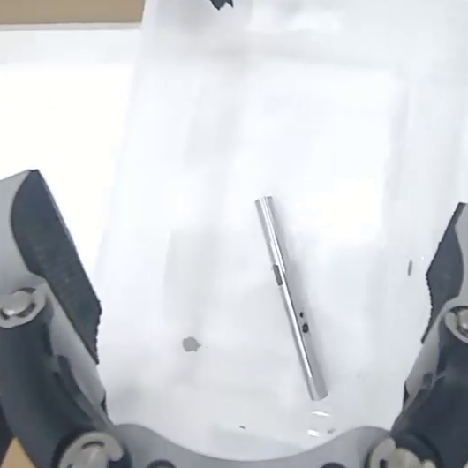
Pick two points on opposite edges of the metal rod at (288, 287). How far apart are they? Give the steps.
Physical span: about 15.5 cm
Opposite edges: (263, 197), (321, 399)
Span in the image = sqrt((321 - 263)^2 + (399 - 197)^2) = 210 px
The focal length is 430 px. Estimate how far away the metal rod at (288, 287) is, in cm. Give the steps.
Depth = focal length * physical span / span in the image = 430 * 15.5 / 210 = 31.7 cm
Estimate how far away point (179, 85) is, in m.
0.353
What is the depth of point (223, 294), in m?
0.328
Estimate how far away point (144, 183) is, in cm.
34.7
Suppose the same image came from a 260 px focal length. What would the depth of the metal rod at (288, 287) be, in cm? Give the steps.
Depth = focal length * physical span / span in the image = 260 * 15.5 / 210 = 19.2 cm
